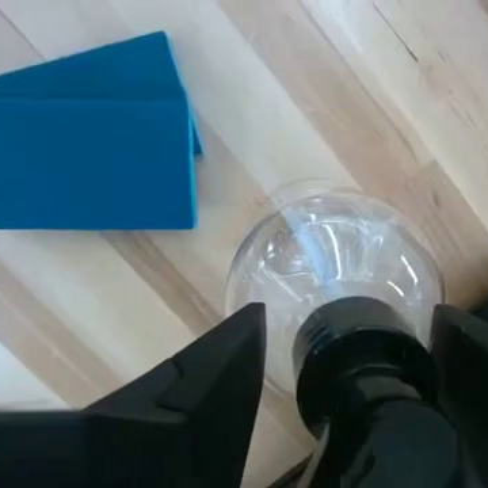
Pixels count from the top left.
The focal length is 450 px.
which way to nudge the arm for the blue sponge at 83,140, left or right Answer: Left
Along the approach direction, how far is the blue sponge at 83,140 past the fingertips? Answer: 4.9 in
